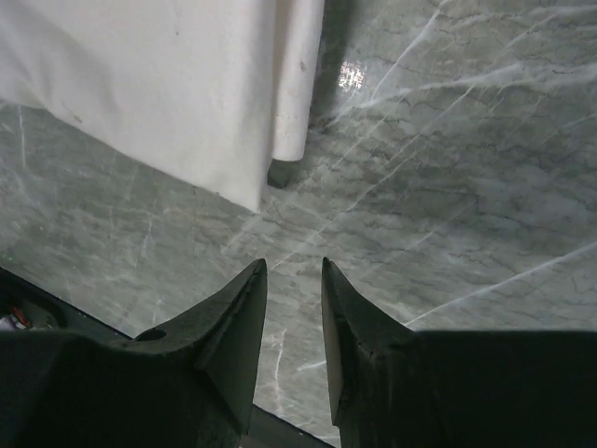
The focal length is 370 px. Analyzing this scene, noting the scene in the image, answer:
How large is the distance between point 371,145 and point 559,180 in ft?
0.232

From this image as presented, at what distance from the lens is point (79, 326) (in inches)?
16.06

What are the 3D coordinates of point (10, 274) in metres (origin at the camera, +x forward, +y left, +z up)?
(0.400, 0.326, -0.058)

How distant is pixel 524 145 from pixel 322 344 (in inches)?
7.08

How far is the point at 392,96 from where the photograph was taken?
13.8 centimetres

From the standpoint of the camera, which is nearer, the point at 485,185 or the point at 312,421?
the point at 485,185

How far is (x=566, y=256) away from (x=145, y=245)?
0.820ft

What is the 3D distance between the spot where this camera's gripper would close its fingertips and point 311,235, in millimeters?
49

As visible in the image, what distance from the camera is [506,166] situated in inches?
5.42

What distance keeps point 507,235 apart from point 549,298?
3.9 cm

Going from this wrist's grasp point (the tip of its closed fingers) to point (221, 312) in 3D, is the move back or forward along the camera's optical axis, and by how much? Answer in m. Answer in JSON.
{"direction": "back", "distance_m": 0.058}

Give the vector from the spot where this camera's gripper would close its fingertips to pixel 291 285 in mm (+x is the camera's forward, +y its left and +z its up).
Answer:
(78, 4, -20)

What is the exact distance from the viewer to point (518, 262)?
160 millimetres

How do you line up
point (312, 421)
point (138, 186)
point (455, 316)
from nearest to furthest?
point (455, 316) → point (138, 186) → point (312, 421)

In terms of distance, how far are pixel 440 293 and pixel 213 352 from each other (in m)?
0.148

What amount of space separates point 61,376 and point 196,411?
35mm

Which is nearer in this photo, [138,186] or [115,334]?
[138,186]

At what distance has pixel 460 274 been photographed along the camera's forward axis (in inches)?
6.88

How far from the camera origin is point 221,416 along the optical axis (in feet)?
0.243

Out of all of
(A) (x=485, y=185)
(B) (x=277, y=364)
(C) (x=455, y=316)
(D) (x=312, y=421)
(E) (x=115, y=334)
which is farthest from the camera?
(E) (x=115, y=334)

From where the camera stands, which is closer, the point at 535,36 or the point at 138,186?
the point at 535,36

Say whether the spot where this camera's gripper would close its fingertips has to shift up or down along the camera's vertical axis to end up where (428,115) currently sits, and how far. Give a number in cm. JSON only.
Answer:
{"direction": "up", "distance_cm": 5.9}

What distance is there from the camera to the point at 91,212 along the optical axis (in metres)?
0.264

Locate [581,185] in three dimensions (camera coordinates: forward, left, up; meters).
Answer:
(0.132, -0.100, 0.013)

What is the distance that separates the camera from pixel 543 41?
0.112m

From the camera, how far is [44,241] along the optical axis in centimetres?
32.1

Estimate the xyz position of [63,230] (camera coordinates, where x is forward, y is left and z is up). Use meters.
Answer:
(0.296, 0.197, -0.006)
